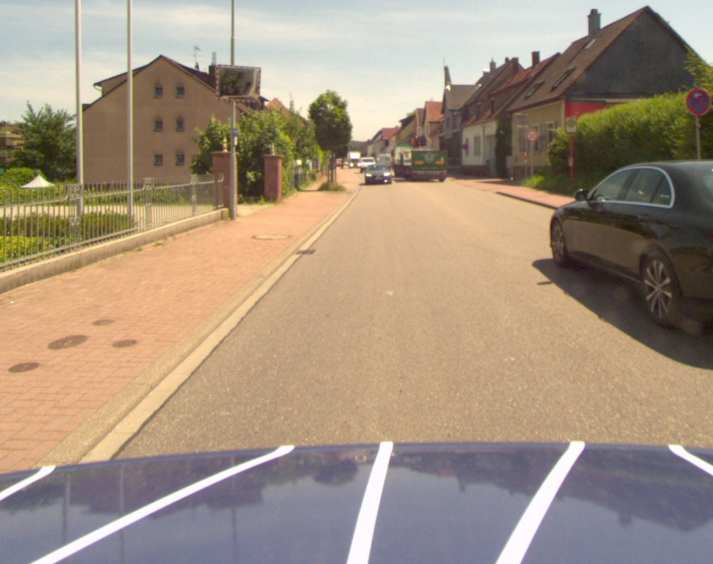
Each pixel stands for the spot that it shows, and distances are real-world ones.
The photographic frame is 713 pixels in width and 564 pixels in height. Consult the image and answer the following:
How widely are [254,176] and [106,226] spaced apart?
11.3 metres

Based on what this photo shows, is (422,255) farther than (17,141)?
No

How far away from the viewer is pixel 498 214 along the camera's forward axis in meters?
16.5

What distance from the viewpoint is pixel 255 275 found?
27.6ft

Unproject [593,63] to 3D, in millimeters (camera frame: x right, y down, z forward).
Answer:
(12669, -11428, 27694)

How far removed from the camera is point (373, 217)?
1645cm

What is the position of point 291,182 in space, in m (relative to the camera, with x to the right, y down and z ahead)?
(-2.78, -4.40, 24.75)

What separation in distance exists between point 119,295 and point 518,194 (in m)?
19.6

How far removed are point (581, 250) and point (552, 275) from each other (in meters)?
1.18

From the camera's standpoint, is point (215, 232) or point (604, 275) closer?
point (604, 275)

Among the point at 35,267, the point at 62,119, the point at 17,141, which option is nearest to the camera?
the point at 35,267

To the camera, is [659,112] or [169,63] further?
[169,63]

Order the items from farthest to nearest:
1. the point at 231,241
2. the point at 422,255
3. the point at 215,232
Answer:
the point at 215,232, the point at 231,241, the point at 422,255

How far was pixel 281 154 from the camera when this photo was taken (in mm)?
21568

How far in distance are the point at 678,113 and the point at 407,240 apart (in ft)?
30.8

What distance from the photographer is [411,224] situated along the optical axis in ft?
47.3

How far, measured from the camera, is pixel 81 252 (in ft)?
27.6

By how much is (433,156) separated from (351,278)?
31040 millimetres

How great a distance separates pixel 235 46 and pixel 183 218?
189 inches

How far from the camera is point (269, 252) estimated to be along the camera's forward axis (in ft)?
33.9

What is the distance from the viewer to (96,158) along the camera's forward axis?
46.4 meters

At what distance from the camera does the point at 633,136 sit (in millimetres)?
16795

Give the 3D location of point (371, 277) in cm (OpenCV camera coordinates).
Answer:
(24, -9, 832)
